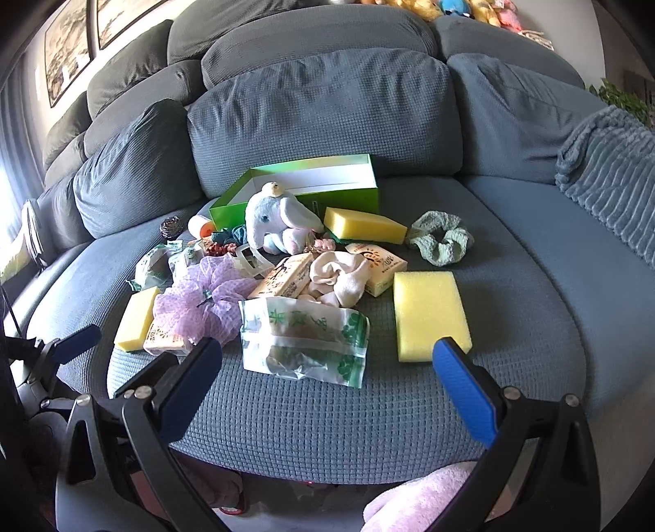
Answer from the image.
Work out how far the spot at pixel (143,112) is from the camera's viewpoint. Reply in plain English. Along the camera's viewing axis, the spot at pixel (143,112) is 440 mm out.
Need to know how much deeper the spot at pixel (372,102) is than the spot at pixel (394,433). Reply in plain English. The additional distance from the camera to the spot at pixel (372,102), beyond the spot at pixel (394,433), is 272 mm.
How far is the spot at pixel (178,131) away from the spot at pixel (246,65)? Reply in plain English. distance from the spot at pixel (178,131) to the spot at pixel (246,65) is roughly 270 mm
